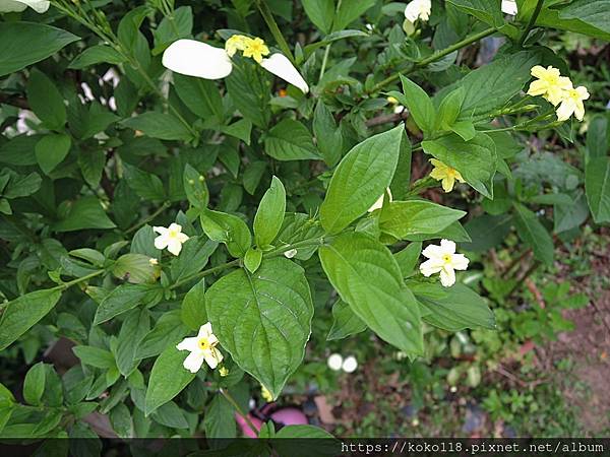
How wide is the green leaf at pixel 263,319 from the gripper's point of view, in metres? about 0.058 metres
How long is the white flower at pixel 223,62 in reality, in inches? about 3.8 inches
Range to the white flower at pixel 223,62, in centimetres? about 60.5 centimetres
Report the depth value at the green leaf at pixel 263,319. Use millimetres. about 484 millimetres
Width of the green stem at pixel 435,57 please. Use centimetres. about 0.5 centimetres
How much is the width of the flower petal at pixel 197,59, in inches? about 1.0 inches
